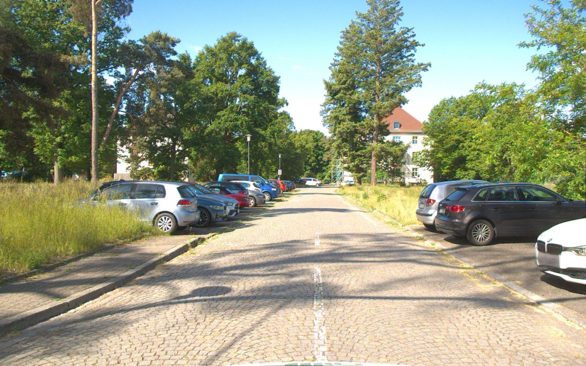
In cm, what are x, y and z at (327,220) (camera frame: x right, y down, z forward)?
(112, 149, 1891)

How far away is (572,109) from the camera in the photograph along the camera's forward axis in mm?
14642

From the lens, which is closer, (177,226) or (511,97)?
(177,226)

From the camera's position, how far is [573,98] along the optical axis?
570 inches

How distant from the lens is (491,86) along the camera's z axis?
1864 cm

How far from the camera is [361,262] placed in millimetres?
9317

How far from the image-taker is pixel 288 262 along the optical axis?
9395 mm

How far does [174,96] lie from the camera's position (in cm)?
7257

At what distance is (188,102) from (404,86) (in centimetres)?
3412

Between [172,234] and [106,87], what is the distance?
59.2 meters

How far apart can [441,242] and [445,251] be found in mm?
1316

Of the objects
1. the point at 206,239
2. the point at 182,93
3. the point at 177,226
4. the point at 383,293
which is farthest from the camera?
the point at 182,93

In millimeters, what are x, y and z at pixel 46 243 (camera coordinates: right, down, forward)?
(-4498, 1087, 8818)

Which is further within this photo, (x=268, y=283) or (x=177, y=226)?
(x=177, y=226)

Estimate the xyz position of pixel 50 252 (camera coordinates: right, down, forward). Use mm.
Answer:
(-4291, 1203, 8540)

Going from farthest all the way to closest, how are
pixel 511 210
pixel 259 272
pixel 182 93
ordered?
pixel 182 93 → pixel 511 210 → pixel 259 272

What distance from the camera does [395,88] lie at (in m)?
74.5

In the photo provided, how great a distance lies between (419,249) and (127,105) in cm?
5707

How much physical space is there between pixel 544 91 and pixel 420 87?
63.3 meters

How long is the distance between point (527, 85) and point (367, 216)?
322 inches

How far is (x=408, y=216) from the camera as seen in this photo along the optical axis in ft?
61.5

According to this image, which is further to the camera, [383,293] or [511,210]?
[511,210]

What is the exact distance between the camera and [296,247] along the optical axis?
11599 millimetres
